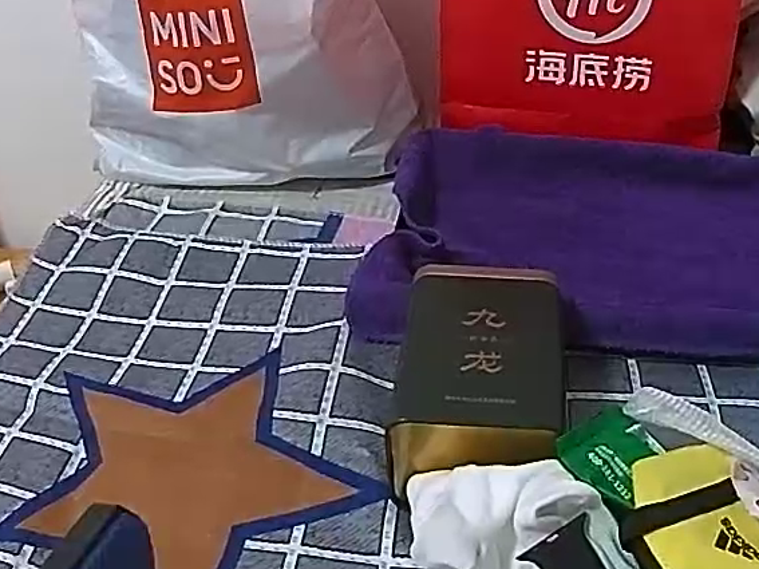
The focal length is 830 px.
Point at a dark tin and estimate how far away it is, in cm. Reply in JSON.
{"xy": [479, 379], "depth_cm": 37.3}
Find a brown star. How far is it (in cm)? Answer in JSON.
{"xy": [193, 488], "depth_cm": 37.9}
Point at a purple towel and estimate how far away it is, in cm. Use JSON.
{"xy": [621, 230], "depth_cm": 59.2}
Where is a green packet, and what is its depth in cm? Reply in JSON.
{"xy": [607, 451], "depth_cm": 34.7}
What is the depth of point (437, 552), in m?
0.307
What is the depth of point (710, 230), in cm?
60.3
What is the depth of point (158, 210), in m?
0.572
